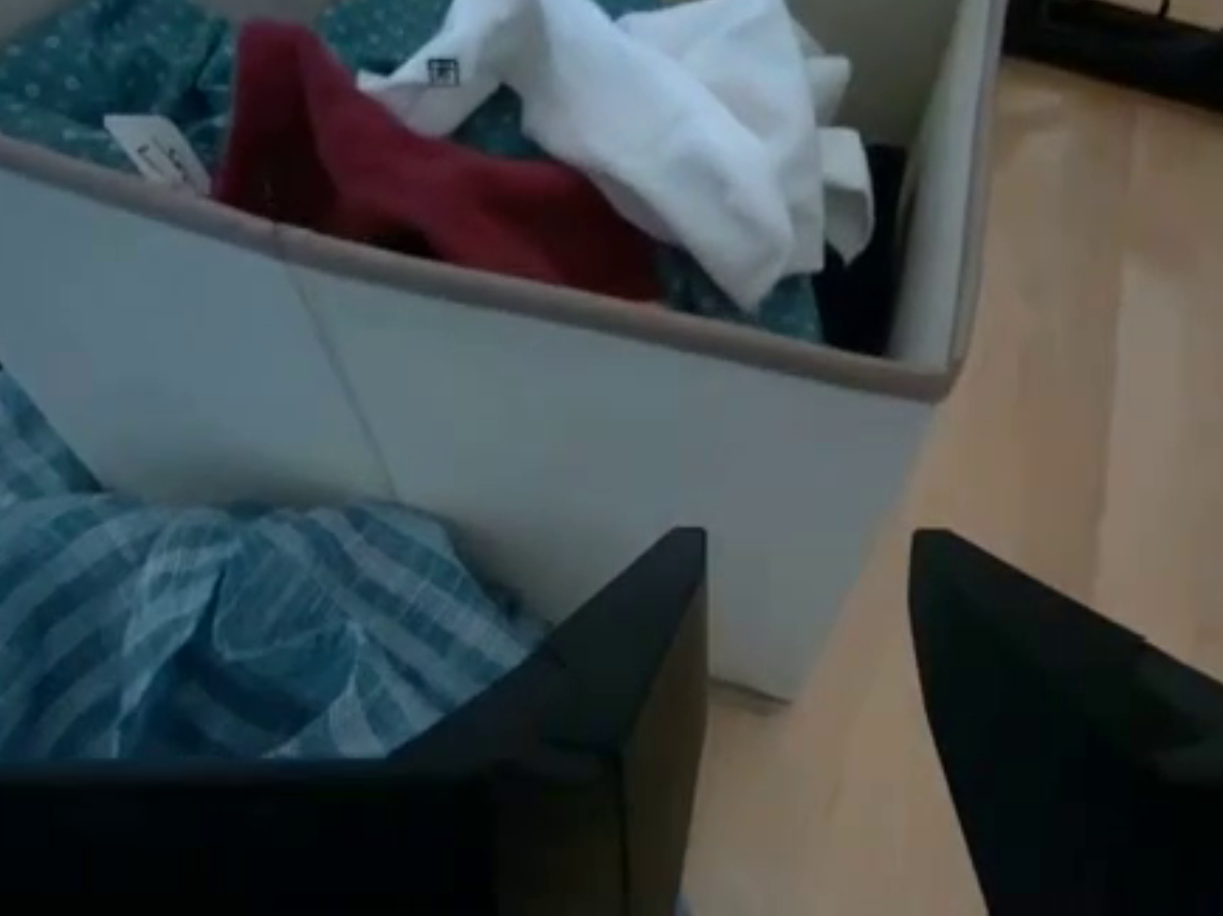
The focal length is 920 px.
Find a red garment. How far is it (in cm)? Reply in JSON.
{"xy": [373, 170], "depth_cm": 22.8}
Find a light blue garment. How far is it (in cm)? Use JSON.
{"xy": [133, 649], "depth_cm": 23.6}
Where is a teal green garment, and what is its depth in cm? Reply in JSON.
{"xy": [105, 57], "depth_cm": 26.9}
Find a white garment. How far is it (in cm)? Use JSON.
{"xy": [641, 97], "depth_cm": 25.3}
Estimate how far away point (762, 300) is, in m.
0.266
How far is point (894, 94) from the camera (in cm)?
41.4
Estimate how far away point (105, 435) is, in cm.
30.2
